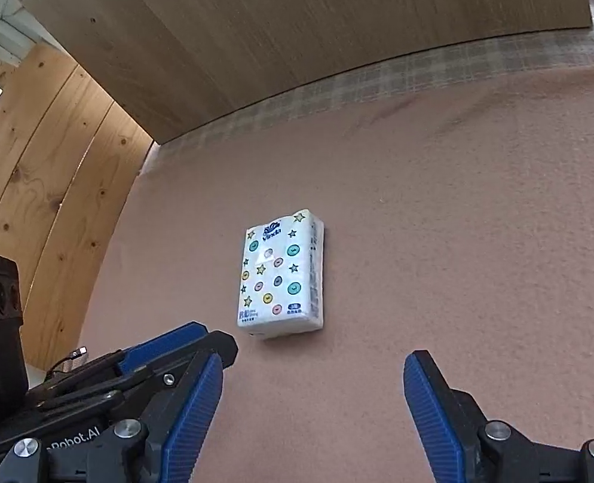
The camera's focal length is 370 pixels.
- How far from the camera would you say the tissue pack near (281, 287) is?
- 21.6 cm
- The surface at (560, 213) — depth?
- 16.0 cm
- which one is more distant the surface at (157, 448) or the surface at (94, 217)
- The surface at (94, 217)
- What distance separates the surface at (437, 156) from the tissue pack near (281, 287)?
- 12.9 cm
- How big is the depth gap between the surface at (79, 271) and the surface at (164, 2)?
- 14.9 cm
- Based on this photo, what's the distance between the surface at (560, 213) and the surface at (164, 2)?
- 38.1 cm
- Tell me how far into the scene the surface at (437, 156) sits, measured from the camera.
- 22.4 cm
- the surface at (485, 23) further than 10 cm from cam
- Yes
